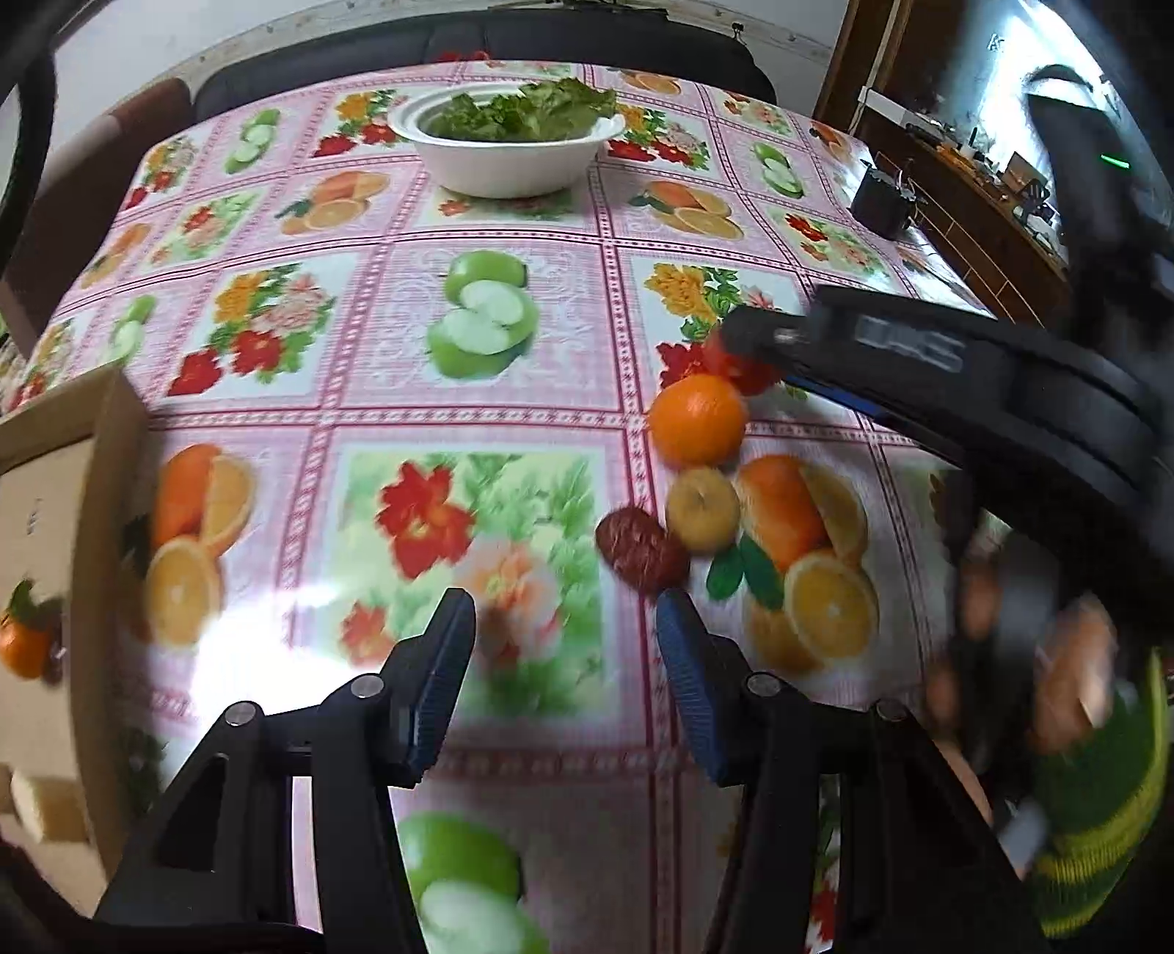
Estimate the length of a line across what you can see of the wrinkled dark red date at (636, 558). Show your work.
Physical size ≈ 2.1 cm
Edge pixels: (617, 577), (666, 529)
Size in pixels = sqrt((666 - 617)^2 + (577 - 529)^2) = 69 px
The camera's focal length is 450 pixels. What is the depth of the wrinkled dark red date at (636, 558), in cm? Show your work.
Depth = focal length * physical size / size in pixels = 450 * 2.1 / 69 = 13.7 cm
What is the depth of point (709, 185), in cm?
29.2
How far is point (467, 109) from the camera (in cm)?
21.1
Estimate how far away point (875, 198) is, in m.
0.28
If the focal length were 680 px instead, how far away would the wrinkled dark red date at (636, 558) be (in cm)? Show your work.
Depth = focal length * physical size / size in pixels = 680 * 2.1 / 69 = 20.7 cm
